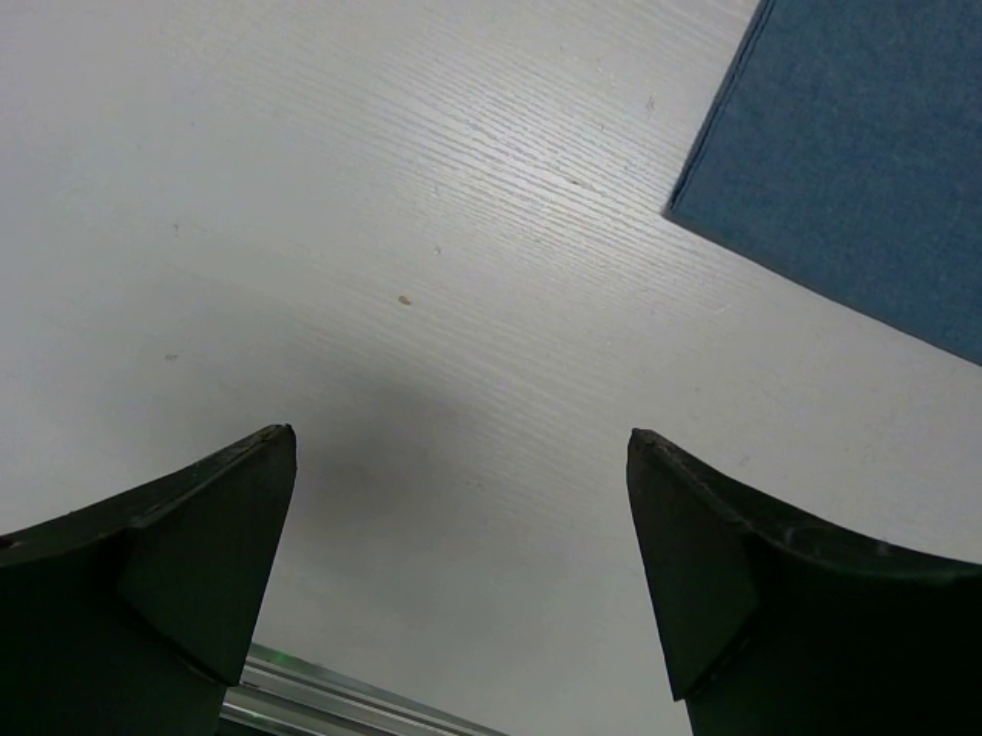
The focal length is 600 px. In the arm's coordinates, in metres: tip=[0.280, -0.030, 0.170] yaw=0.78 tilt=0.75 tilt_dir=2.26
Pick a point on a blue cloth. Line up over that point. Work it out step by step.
Blue cloth: pixel (833, 169)
Spot straight below the gripper: (443, 364)
Gap right in the image ~ 0.192 m
Gap up in the image ~ 0.097 m
Image right, in the arm's axes = (cos(yaw), sin(yaw)) = (cos(0.78), sin(0.78)) = (0.711, 0.703)
Image up, in the arm's axes = (-sin(yaw), cos(yaw)) = (-0.703, 0.711)
Move = gap right * image right + gap up * image up = 0.192 * (0.711, 0.703) + 0.097 * (-0.703, 0.711) = (0.068, 0.204) m
New position = tip + move = (0.280, -0.030) + (0.068, 0.204) = (0.348, 0.174) m
Length of the move = sqrt(0.068**2 + 0.204**2) = 0.215 m
Lined up to begin with (within 0.02 m)? 0.215 >= 0.02, so no
